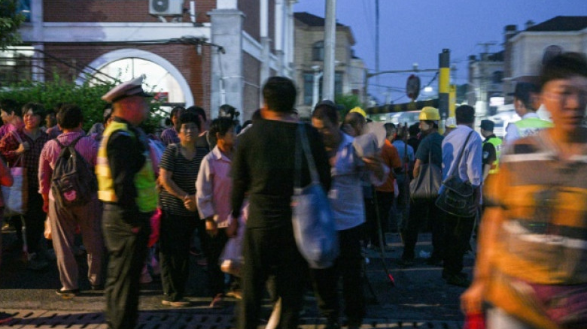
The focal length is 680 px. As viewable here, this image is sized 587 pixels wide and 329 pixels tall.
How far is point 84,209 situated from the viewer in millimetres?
7072

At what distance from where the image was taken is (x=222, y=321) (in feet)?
20.3

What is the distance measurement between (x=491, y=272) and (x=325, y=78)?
36.3 feet

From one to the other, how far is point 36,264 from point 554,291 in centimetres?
701

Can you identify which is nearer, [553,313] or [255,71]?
[553,313]

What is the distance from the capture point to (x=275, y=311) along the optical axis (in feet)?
16.4

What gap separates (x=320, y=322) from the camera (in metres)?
6.15

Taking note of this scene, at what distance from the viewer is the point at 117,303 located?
5.02m

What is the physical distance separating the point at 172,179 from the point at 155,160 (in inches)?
35.2

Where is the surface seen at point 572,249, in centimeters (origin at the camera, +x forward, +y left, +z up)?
(268, -109, -33)

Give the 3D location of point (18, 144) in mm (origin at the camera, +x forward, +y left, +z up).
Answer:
(8325, 3357, 244)

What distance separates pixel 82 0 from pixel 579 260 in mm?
21440

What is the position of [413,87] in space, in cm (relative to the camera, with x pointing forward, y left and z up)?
(1708, -301, 193)

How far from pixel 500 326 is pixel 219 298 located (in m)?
4.21

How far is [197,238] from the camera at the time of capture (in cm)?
1118

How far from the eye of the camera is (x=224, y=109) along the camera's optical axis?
1031cm

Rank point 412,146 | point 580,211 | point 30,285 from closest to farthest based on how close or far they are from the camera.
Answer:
point 580,211
point 30,285
point 412,146

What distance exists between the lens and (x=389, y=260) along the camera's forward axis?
30.4ft

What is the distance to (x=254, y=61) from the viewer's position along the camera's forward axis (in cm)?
2703

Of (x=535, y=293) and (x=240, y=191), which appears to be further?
(x=240, y=191)

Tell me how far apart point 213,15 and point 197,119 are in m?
15.7

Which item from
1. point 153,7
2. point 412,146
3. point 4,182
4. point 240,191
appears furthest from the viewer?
point 153,7

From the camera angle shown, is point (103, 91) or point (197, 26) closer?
point (103, 91)
